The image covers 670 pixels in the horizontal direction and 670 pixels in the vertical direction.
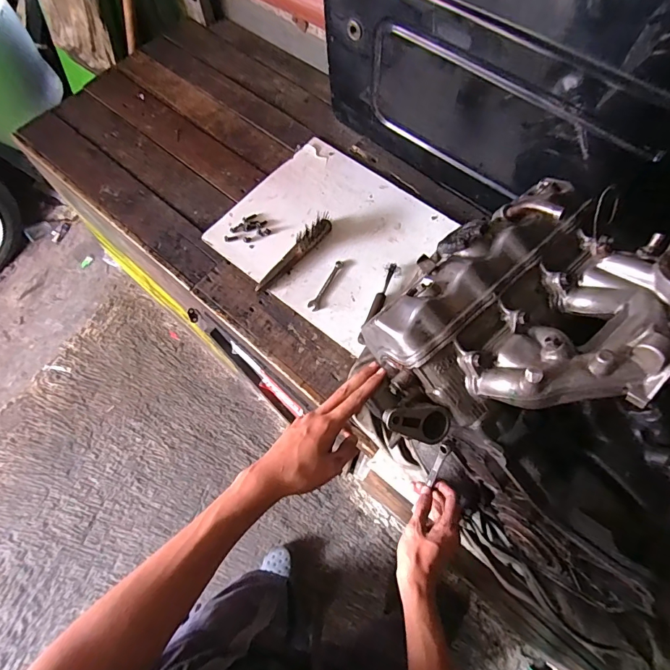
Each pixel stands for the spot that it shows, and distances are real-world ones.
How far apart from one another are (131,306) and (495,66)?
4.468 ft

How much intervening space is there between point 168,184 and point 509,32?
0.702 metres

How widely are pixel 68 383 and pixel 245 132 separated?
102.8cm

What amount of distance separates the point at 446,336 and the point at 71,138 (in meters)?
1.010

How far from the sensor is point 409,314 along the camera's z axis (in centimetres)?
45.2

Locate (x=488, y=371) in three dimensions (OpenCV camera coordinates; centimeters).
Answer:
(15.7, 3.8, 42.9)

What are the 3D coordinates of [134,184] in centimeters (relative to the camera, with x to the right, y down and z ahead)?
(-43.9, -33.0, 91.4)

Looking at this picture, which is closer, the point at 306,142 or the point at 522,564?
the point at 522,564

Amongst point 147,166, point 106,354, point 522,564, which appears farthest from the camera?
point 106,354

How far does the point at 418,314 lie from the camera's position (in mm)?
448

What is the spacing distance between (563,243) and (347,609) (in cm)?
112.5

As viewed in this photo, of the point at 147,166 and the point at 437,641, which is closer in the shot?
the point at 437,641

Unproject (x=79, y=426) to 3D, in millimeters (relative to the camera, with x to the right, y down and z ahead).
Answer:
(-819, 293, 1338)

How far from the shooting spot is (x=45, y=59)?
1568mm

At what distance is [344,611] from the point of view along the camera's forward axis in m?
1.154

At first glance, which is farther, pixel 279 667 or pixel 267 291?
pixel 267 291

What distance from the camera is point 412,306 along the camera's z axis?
1.496 feet

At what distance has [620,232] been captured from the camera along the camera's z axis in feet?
2.107

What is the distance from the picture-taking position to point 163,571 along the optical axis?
1.181 feet

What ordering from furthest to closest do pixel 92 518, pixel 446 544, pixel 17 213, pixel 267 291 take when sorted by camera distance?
pixel 17 213 → pixel 92 518 → pixel 267 291 → pixel 446 544

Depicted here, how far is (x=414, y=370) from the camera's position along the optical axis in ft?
1.481

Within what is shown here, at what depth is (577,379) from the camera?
388mm

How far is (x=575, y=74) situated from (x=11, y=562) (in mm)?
1714
